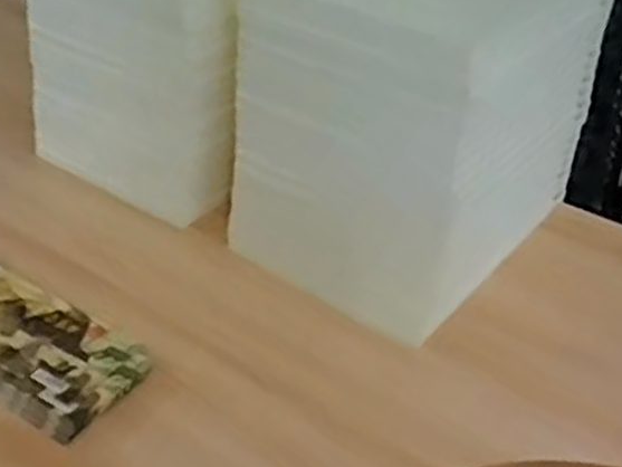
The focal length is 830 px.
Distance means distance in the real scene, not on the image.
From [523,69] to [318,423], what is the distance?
0.48 m

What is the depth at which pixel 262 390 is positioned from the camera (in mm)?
791

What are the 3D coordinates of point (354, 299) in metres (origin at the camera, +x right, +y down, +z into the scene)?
(0.045, 0.068, 0.857)

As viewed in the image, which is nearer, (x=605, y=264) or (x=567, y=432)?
(x=567, y=432)

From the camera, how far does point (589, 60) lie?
947 millimetres

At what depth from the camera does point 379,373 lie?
2.718 ft

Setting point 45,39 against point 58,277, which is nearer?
point 58,277

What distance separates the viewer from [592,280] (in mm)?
948

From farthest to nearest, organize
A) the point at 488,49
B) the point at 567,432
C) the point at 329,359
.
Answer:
the point at 488,49 → the point at 329,359 → the point at 567,432

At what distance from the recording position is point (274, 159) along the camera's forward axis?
846 millimetres

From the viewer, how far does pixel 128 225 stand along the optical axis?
3.310 ft

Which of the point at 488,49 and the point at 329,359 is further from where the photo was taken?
the point at 488,49

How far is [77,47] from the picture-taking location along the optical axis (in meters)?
0.98

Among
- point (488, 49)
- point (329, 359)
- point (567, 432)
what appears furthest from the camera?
point (488, 49)

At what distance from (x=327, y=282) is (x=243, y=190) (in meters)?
0.13

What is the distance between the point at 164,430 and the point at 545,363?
0.39m

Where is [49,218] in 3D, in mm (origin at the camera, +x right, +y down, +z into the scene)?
(-304, -18, 1002)

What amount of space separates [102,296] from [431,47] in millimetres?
429

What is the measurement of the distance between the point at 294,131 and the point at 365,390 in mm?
262

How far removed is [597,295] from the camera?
93.3 cm

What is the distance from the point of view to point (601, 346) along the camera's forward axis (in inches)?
34.79

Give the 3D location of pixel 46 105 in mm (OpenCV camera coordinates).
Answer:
(-324, -158, 1048)

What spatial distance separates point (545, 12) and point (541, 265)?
0.29m
